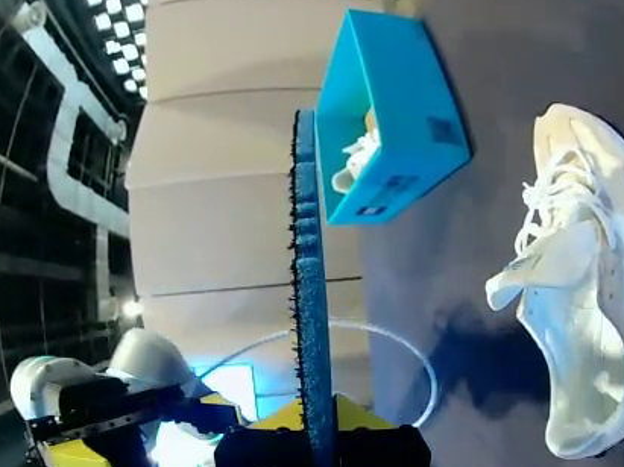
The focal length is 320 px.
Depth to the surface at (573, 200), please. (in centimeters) Approximately 17 centimeters
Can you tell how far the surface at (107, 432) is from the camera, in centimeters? Approximately 16 centimeters
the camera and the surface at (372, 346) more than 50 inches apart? No
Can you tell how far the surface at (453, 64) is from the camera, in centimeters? Approximately 42 centimeters
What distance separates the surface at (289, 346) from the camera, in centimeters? Approximately 188 centimeters
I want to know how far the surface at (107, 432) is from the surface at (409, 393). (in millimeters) Approximately 639 millimeters
